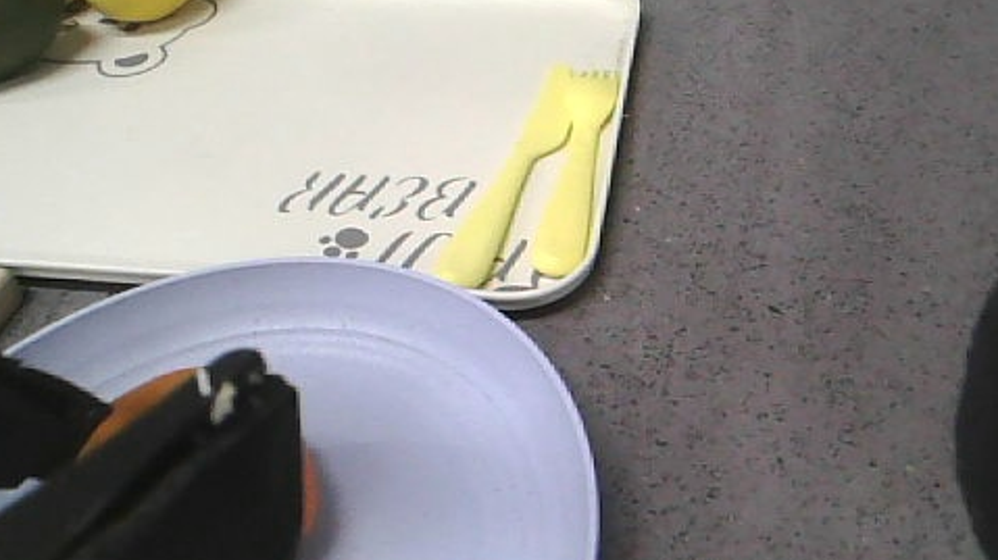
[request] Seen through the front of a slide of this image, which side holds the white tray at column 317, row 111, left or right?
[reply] Left
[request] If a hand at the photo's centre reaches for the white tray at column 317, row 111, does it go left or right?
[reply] Left
